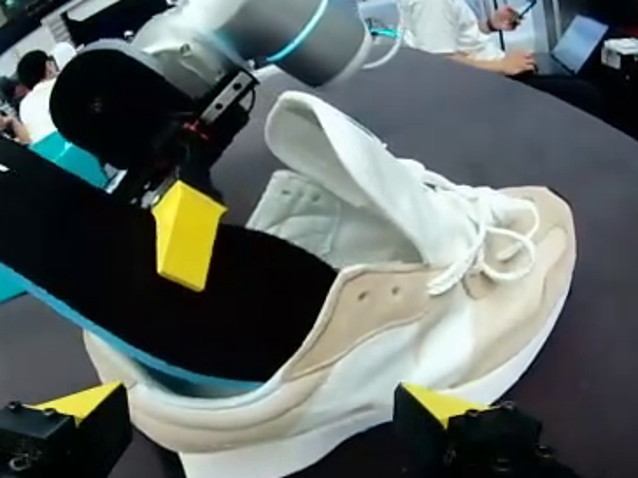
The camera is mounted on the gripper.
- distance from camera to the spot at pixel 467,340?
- 6.1 in
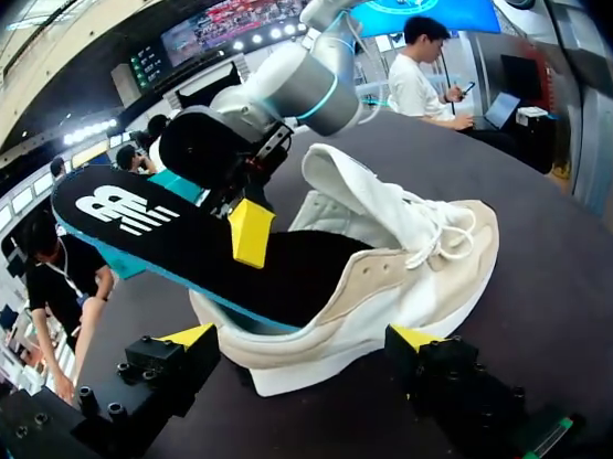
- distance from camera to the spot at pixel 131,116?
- 191.9 in
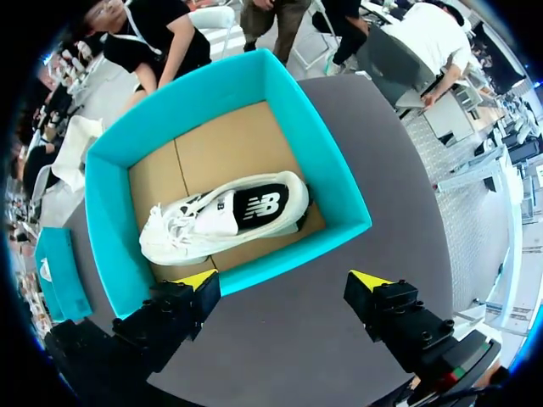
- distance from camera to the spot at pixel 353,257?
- 12.2 in
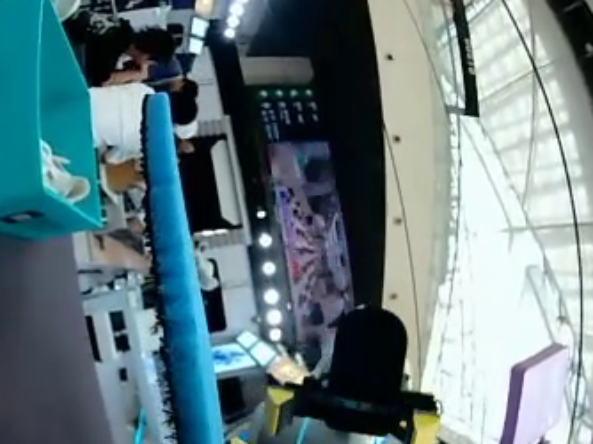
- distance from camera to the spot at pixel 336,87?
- 269.0 in
